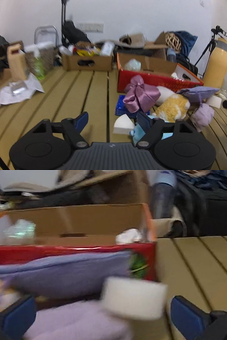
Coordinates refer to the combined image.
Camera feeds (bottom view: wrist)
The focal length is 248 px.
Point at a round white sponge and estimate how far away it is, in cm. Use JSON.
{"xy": [133, 298], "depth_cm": 20.7}
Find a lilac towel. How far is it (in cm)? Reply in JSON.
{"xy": [77, 330], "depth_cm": 20.7}
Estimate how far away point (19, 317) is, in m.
0.111
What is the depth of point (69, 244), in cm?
51.2
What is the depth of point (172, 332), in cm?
25.3
